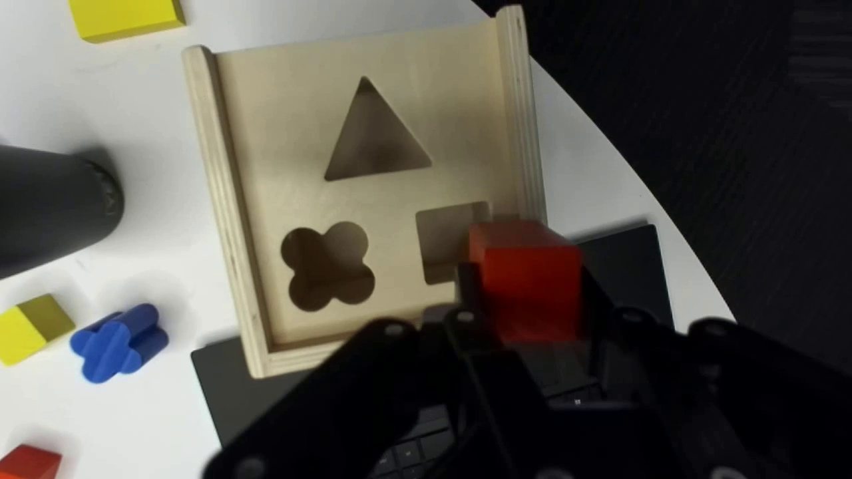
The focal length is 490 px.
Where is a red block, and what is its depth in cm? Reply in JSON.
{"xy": [529, 283], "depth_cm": 14.5}
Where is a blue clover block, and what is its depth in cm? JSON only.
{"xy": [116, 346], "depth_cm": 30.0}
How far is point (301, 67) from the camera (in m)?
0.205
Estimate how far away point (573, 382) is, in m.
0.377
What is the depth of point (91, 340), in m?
0.298
